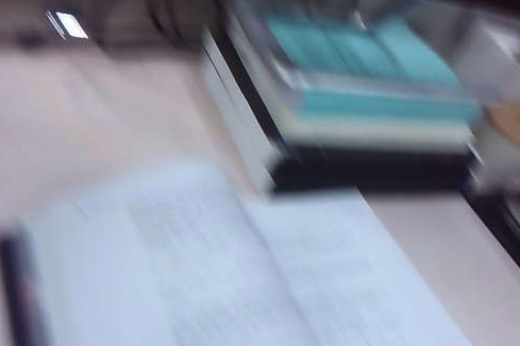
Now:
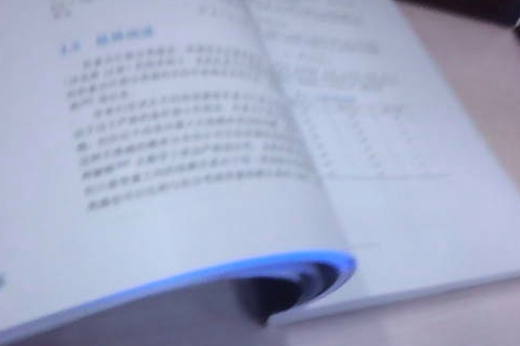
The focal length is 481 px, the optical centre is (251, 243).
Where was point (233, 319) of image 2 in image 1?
out of view
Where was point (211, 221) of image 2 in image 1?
out of view
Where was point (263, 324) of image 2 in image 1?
out of view
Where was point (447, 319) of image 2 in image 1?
out of view
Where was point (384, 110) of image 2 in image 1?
[381, 318]
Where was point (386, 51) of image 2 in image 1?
[373, 258]
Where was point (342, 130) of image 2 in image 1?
out of view
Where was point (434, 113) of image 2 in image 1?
[416, 308]
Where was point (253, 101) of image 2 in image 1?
out of view
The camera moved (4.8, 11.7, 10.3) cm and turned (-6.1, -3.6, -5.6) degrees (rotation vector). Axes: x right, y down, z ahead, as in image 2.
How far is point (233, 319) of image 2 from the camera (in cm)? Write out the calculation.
In image 1: out of view, so can't triangulate
Estimated depth ≈ 20.3 cm
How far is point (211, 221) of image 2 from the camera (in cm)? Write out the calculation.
In image 1: out of view, so can't triangulate
Estimated depth ≈ 14.3 cm
